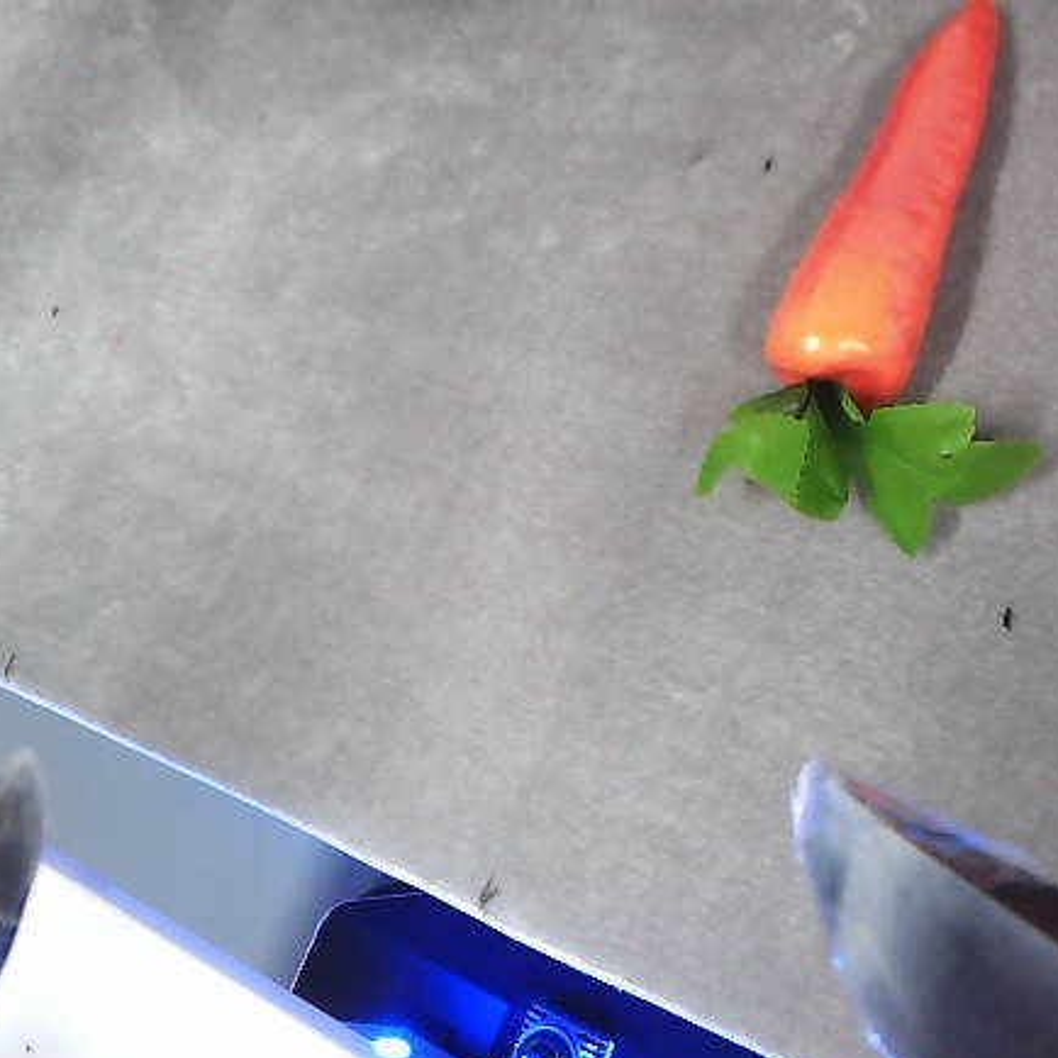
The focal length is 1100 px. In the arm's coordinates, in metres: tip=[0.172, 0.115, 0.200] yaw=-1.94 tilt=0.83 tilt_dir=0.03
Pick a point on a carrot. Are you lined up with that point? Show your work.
Carrot: at (852, 318)
Spot straight below the gripper: (700, 927)
Gap right in the image ≈ 0.060 m
Gap up in the image ≈ 0.153 m
Image right, in the arm's axes = (cos(yaw), sin(yaw)) = (cos(-1.94), sin(-1.94)) = (-0.361, -0.933)
Image up, in the arm's axes = (-sin(yaw), cos(yaw)) = (0.933, -0.361)
Move = gap right * image right + gap up * image up = 0.060 * (-0.361, -0.933) + 0.153 * (0.933, -0.361) = (0.121, -0.111) m
Target = tip + move = (0.172, 0.115) + (0.121, -0.111) = (0.293, 0.004) m
Length of the move = sqrt(0.121^2 + (-0.111)^2) = 0.164 m
Lined up (within 0.02 m)? 0.164 >= 0.02, so no
